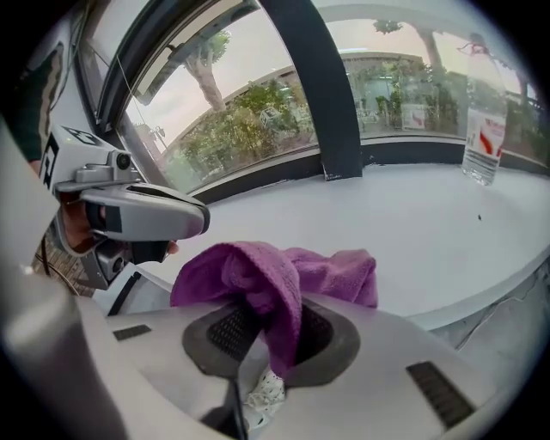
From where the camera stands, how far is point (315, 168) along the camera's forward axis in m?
0.283

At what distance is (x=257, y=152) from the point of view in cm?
37.5

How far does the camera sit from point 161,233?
2.73 inches

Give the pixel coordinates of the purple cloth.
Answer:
(275, 276)

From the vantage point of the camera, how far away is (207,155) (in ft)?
1.376

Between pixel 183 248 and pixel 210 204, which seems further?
pixel 210 204

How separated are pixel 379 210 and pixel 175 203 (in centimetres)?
23.0

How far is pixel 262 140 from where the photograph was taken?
348mm

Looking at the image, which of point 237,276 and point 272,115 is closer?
point 237,276

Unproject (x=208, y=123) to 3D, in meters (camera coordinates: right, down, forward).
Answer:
(-0.220, -0.336, 0.340)

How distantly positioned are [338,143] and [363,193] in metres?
0.102

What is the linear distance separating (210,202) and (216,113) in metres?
0.299

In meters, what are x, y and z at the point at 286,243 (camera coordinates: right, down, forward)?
(0.017, 0.027, 0.177)

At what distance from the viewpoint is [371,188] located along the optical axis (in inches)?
7.49

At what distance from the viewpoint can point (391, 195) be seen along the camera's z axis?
0.161 meters

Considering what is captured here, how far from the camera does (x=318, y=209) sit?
0.667ft

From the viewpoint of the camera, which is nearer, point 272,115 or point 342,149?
point 342,149

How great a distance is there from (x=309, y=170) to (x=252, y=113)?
0.781ft

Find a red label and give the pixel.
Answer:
[483, 130]
